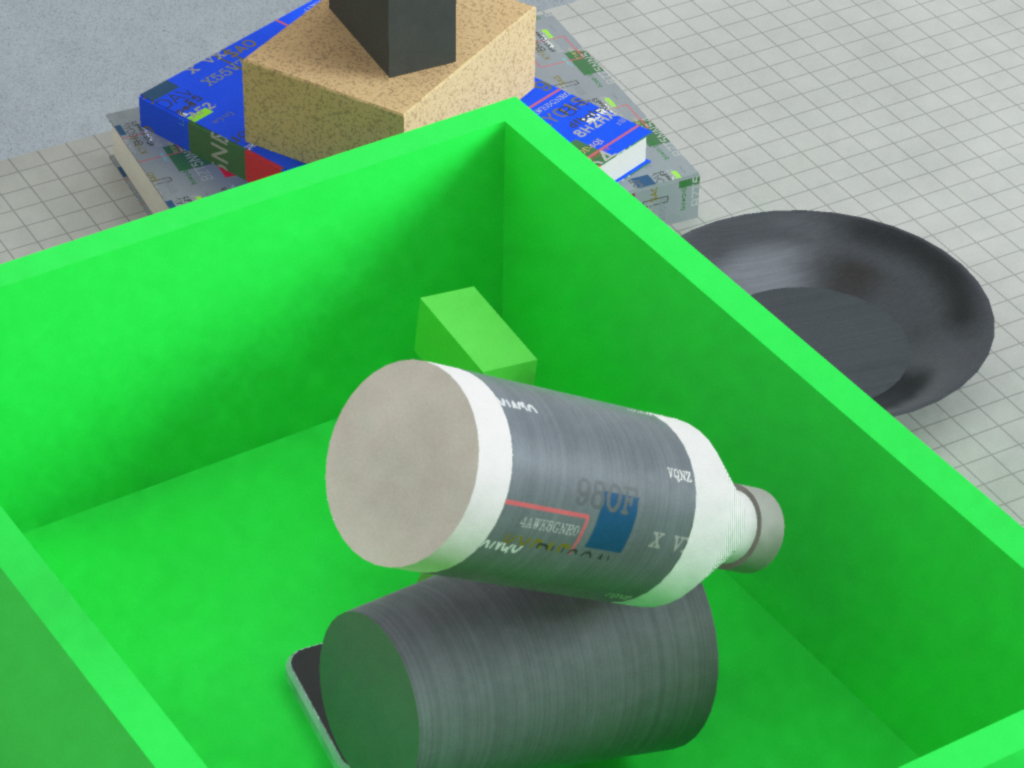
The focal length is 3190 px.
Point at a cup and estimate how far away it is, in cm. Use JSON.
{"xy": [514, 677], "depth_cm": 105.6}
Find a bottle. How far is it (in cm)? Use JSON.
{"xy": [537, 489], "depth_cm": 97.4}
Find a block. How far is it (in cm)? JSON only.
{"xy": [471, 337], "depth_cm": 119.4}
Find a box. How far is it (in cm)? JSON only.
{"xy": [355, 100], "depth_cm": 135.0}
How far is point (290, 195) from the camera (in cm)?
122.6
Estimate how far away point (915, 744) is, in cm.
114.9
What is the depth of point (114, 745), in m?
1.001
